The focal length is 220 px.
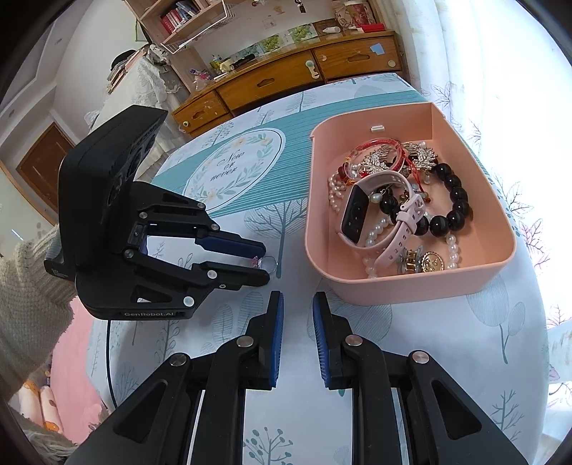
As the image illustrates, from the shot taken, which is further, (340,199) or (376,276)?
(340,199)

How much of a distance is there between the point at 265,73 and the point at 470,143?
846 millimetres

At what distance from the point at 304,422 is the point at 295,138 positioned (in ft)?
1.09

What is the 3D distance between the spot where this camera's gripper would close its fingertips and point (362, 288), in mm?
41

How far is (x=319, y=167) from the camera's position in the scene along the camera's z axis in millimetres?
183

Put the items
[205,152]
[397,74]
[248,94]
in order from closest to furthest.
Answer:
[205,152] < [397,74] < [248,94]

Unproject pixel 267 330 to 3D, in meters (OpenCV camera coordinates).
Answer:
(-0.011, 0.034, 0.084)

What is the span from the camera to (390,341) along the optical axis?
122mm

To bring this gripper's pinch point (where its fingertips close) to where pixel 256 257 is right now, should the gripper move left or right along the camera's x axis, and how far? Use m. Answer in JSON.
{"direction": "left", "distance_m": 0.034}

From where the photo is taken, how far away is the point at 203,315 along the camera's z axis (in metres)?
0.19

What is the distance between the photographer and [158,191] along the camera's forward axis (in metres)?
0.14

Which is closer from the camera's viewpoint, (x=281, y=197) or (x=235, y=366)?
(x=235, y=366)

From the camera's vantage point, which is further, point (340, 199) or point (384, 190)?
point (340, 199)

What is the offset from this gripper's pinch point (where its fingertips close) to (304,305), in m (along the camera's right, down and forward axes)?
(0.006, 0.008, 0.031)

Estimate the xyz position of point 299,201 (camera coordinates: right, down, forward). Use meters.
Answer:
(0.004, -0.045, 0.220)

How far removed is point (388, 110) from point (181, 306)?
244mm

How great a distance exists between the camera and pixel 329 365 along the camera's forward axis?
69mm

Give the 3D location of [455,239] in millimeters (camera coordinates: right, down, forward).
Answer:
(115, -5, 127)

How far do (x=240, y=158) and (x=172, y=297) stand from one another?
27.8cm

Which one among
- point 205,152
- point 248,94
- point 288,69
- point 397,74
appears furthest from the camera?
point 248,94

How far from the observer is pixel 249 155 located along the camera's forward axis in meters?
0.32

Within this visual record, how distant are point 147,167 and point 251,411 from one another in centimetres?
158.8

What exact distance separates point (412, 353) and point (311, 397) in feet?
0.29

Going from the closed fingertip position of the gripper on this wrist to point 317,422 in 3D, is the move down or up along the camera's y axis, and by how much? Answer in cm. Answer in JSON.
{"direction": "down", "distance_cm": 8.0}

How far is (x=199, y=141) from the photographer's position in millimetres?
500

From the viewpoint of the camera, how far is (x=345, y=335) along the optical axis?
0.08 metres

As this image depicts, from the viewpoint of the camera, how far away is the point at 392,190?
0.16 m
